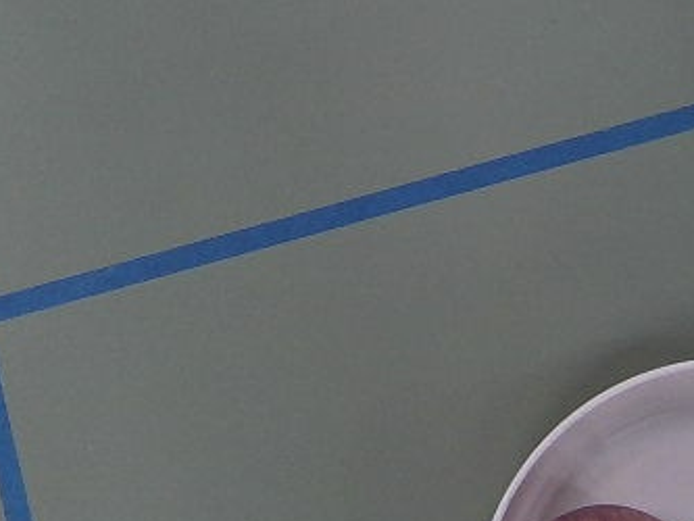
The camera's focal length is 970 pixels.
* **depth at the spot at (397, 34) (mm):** 406
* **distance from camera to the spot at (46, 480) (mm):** 396
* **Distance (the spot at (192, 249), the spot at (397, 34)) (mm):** 124
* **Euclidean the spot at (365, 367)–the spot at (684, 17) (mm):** 198
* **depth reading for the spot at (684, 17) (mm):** 399
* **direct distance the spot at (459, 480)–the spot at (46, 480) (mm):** 165
